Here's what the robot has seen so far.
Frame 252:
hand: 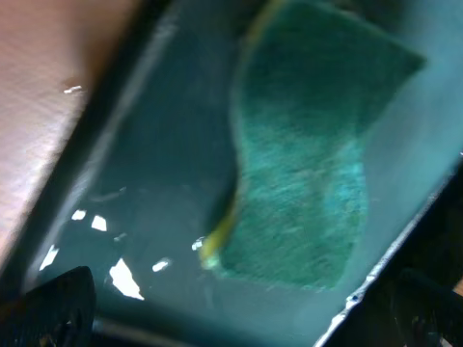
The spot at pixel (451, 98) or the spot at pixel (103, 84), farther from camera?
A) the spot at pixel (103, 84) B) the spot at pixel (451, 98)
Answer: B
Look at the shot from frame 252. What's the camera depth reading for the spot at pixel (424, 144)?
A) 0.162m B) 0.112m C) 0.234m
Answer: A
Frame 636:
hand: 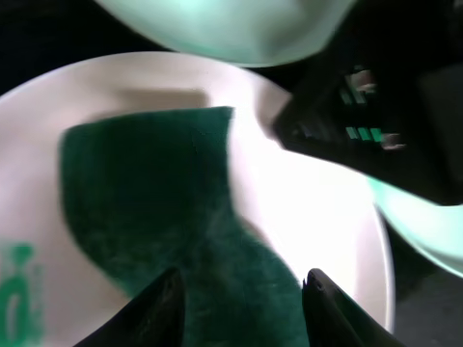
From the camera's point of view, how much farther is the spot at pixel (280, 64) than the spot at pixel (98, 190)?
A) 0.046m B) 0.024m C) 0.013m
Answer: A
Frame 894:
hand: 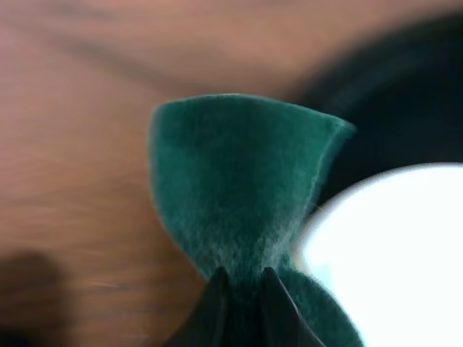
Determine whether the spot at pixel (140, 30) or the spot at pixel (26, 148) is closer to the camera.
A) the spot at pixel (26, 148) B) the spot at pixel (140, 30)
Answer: A
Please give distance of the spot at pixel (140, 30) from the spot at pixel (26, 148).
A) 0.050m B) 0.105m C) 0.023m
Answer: B
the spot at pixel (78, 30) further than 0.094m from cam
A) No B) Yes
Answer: B
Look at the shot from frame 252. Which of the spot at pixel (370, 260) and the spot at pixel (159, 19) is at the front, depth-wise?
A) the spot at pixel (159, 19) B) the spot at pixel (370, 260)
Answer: A
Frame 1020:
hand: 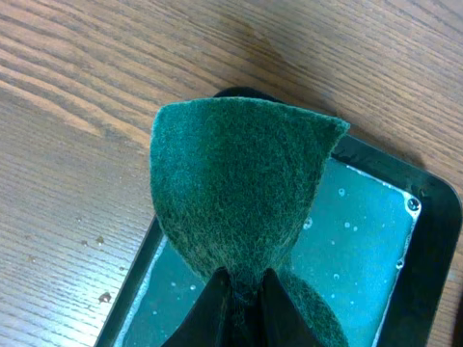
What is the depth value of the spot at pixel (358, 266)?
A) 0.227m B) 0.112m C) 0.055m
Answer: A
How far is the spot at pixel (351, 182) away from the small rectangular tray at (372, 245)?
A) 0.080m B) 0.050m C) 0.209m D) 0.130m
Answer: B
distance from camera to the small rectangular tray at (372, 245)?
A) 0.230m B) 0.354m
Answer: A
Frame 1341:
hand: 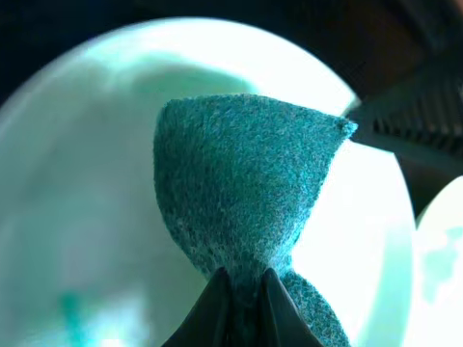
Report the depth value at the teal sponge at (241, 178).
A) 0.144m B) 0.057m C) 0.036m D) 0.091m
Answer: D
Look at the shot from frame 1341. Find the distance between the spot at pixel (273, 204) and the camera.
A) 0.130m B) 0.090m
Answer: B
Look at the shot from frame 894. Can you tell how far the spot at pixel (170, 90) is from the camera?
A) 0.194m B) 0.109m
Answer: A
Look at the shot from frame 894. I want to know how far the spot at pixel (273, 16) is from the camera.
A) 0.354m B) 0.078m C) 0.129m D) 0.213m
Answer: D
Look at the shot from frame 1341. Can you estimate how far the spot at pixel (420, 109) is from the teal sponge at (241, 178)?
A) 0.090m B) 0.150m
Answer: A
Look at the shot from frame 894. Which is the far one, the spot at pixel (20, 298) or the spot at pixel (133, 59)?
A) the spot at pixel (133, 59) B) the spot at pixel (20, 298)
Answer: A
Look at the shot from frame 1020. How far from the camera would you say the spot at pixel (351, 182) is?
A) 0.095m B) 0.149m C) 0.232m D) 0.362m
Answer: C
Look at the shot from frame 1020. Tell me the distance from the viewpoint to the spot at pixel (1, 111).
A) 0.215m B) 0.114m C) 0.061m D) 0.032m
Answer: A
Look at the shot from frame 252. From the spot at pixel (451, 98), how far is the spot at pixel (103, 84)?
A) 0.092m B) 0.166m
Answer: B
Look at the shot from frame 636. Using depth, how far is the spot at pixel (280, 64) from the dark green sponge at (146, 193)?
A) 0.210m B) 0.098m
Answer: B
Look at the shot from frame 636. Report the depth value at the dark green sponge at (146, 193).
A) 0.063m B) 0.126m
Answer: B
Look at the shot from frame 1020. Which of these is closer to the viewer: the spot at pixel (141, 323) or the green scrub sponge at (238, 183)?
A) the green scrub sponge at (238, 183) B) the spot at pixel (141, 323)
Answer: A
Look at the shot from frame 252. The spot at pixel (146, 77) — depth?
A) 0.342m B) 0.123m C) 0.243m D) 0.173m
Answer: B
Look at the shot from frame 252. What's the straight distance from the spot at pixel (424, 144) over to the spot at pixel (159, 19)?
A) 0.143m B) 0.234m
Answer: A
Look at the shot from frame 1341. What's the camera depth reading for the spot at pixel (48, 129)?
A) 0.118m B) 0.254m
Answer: A
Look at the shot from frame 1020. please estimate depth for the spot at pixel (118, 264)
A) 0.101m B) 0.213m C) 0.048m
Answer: B
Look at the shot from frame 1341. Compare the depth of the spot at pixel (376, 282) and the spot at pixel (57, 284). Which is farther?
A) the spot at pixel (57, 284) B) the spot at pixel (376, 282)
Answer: B
